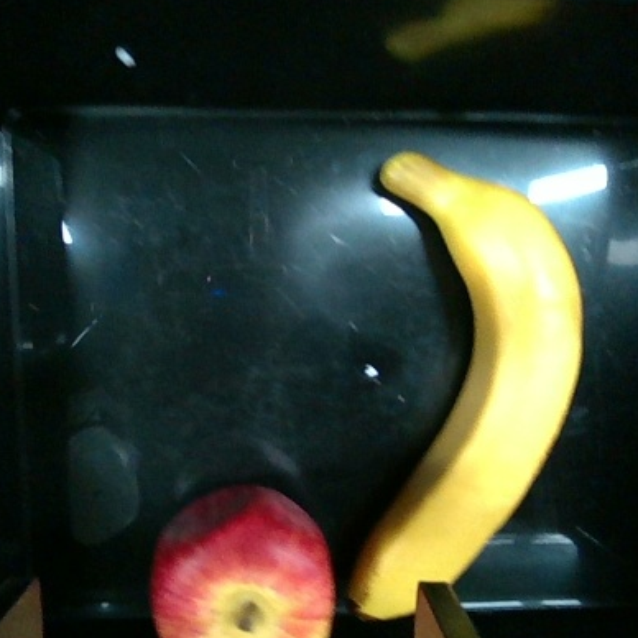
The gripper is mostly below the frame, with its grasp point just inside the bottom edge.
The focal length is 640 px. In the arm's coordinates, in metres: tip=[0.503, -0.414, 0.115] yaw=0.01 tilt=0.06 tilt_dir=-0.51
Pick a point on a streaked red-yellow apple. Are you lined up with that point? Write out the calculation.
Streaked red-yellow apple: at (242, 589)
Spot straight below the gripper: (230, 536)
Offset right in the image: about 0.004 m
Offset up in the image: about -0.018 m
Image right, in the arm's axes = (cos(yaw), sin(yaw)) = (cos(0.01), sin(0.01)) = (1.000, 0.010)
Image up, in the arm's axes = (-sin(yaw), cos(yaw)) = (-0.010, 1.000)
Move = offset right * image right + offset up * image up = 0.004 * (1.000, 0.010) + (-0.018) * (-0.010, 1.000) = (0.004, -0.018) m
Target = tip + move = (0.503, -0.414) + (0.004, -0.018) = (0.507, -0.432) m
Length of the move = sqrt(0.004^2 + (-0.018)^2) = 0.018 m
Lined up (within 0.02 m)? 0.018 < 0.02, so yes
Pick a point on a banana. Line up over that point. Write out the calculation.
Banana: at (487, 402)
Spot straight below the gripper: (230, 536)
Offset right in the image: about 0.098 m
Offset up in the image: about 0.041 m
Image right, in the arm's axes = (cos(yaw), sin(yaw)) = (cos(0.01), sin(0.01)) = (1.000, 0.010)
Image up, in the arm's axes = (-sin(yaw), cos(yaw)) = (-0.010, 1.000)
Move = offset right * image right + offset up * image up = 0.098 * (1.000, 0.010) + 0.041 * (-0.010, 1.000) = (0.098, 0.042) m
Target = tip + move = (0.503, -0.414) + (0.098, 0.042) = (0.601, -0.372) m
Length of the move = sqrt(0.098^2 + 0.042^2) = 0.107 m
Already lined up (within 0.02 m)? 0.107 >= 0.02, so no
